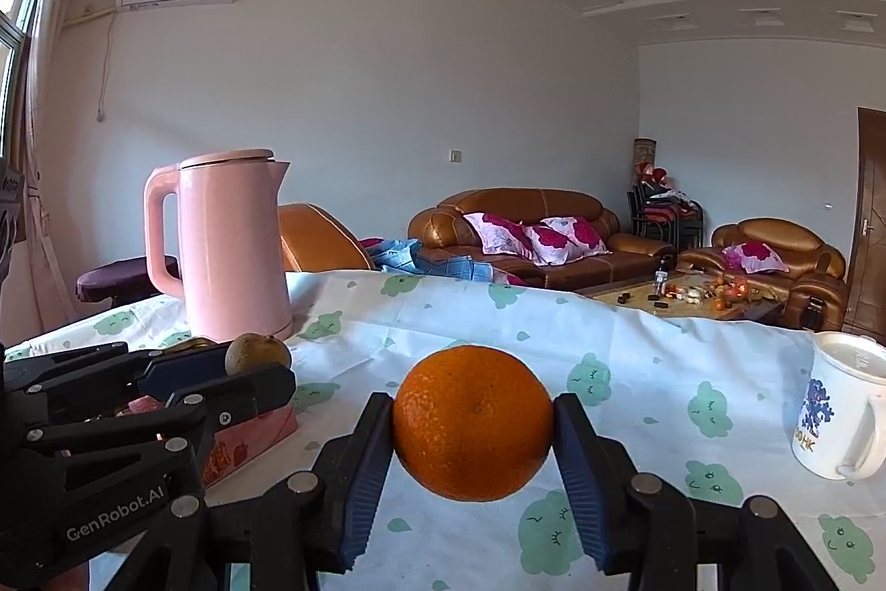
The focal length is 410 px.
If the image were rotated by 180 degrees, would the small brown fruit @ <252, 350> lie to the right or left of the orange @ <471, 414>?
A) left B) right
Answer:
B
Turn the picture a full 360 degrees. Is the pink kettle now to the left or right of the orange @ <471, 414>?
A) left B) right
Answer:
A
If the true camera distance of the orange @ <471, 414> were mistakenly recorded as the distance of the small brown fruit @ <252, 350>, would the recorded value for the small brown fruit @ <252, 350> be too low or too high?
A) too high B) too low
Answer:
B
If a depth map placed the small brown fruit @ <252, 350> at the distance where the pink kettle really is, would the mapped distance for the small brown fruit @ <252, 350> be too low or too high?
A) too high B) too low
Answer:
A
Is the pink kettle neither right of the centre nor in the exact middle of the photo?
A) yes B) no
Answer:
A
